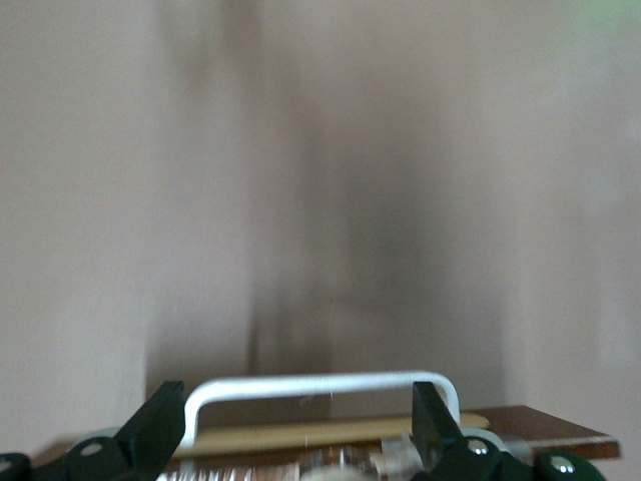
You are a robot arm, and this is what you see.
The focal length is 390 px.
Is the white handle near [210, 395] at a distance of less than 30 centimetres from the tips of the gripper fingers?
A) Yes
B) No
A
